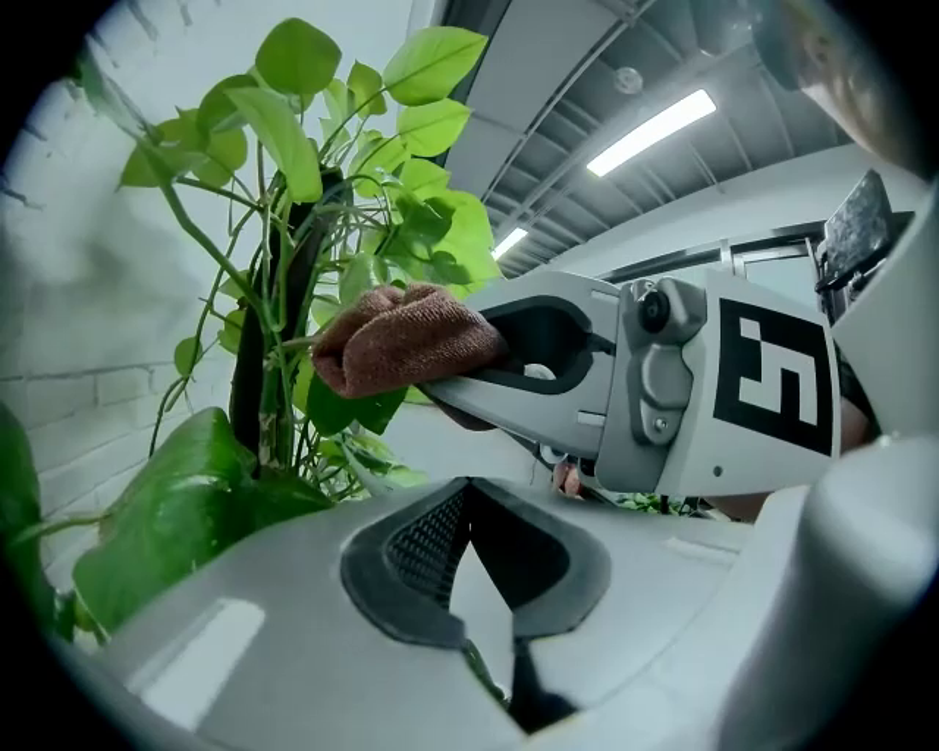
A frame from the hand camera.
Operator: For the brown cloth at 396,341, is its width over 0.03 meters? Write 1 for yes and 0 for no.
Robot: 1
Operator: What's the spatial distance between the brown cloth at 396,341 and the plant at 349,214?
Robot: Approximately 0.297 meters
